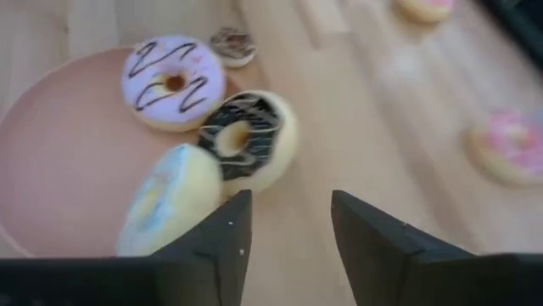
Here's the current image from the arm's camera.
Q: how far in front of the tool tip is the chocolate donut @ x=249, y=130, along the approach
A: 9.3 cm
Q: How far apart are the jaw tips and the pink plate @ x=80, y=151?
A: 19.8 cm
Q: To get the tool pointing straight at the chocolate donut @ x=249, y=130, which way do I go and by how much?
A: left 2.5 cm, up 0.3 cm
